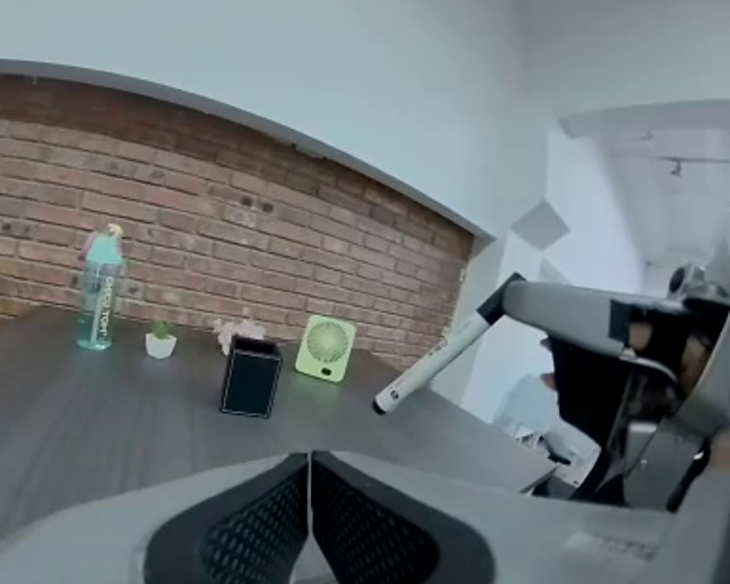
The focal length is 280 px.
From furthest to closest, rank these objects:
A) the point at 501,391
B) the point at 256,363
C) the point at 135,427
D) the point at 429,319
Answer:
the point at 501,391 → the point at 429,319 → the point at 256,363 → the point at 135,427

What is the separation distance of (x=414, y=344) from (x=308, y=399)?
89.2cm

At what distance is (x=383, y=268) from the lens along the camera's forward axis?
1228 millimetres

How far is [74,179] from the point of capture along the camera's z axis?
22.03 inches

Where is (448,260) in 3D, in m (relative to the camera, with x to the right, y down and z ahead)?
(0.423, -0.160, 1.451)

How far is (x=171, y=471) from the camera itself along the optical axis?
26.0 centimetres

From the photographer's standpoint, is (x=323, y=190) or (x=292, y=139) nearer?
(x=292, y=139)

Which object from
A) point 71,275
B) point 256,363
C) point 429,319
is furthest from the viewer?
point 429,319

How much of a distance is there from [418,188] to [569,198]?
0.993 metres

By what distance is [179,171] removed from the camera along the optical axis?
73.8cm

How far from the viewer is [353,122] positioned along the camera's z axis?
0.900 meters

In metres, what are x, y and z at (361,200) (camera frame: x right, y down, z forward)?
(-0.010, -0.364, 1.116)

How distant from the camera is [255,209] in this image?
893 mm

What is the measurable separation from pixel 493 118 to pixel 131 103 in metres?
1.547

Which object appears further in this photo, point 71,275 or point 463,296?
point 463,296

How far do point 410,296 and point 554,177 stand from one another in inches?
37.55

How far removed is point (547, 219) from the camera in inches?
54.15

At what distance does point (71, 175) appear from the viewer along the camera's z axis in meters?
0.550

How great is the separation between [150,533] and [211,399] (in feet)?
1.645

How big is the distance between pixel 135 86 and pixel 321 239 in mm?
779

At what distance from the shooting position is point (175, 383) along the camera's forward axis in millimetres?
462

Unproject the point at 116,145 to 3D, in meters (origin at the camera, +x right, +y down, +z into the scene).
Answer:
(-0.717, -0.462, 0.616)
